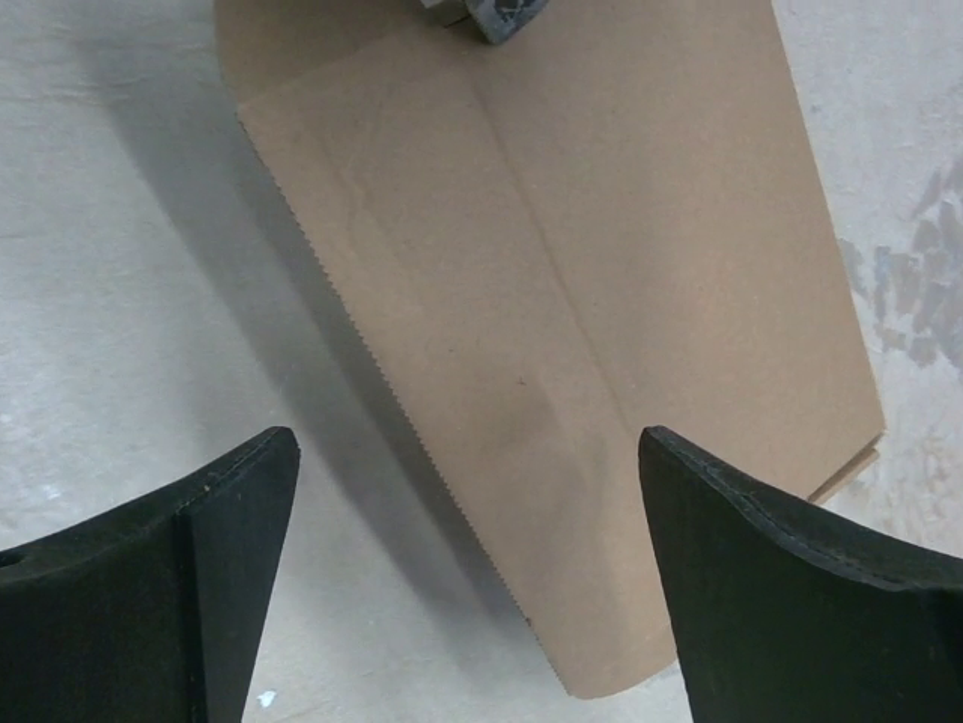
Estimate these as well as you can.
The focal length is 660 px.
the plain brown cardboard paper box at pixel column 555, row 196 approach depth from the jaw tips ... 5.0 centimeters
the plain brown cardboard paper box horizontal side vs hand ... right
